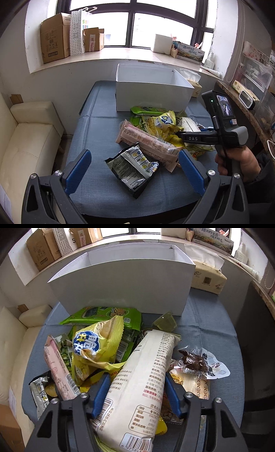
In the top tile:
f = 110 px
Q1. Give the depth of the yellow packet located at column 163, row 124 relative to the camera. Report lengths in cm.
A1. Somewhere near 27.2 cm.

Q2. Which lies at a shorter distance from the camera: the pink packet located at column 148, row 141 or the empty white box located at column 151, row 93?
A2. The pink packet, I think.

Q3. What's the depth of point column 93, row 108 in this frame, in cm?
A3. Looks like 38.5 cm.

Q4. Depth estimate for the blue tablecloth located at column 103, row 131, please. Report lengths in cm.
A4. About 31.7 cm.

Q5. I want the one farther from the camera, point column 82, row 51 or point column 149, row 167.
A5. Point column 82, row 51 is farther.

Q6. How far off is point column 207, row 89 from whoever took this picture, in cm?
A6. 65.0 cm or so.

